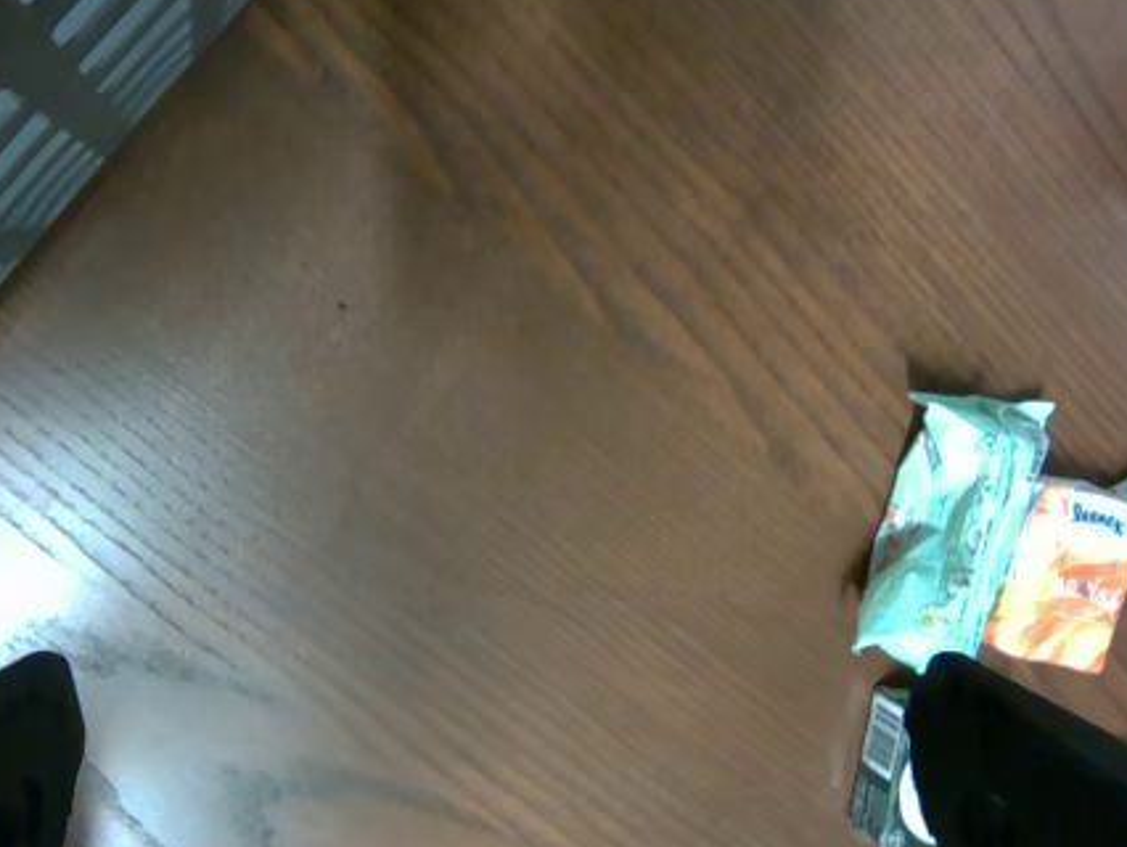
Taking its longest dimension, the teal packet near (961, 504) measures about 10.9 centimeters.
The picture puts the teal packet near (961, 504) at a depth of 33.1 centimeters.
